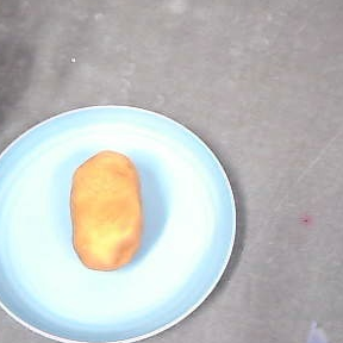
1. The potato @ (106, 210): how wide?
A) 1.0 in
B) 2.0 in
B
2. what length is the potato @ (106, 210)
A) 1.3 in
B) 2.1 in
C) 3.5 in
C
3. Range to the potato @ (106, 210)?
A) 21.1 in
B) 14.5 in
B
